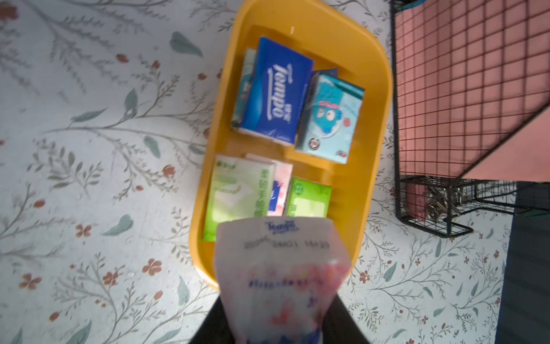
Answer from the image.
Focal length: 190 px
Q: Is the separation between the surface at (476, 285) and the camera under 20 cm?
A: No
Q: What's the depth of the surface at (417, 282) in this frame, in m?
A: 0.319
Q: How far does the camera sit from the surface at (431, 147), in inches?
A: 9.3
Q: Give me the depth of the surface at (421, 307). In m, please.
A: 0.325
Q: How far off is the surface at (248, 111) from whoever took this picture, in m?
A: 0.158
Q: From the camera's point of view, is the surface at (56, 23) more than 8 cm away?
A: Yes
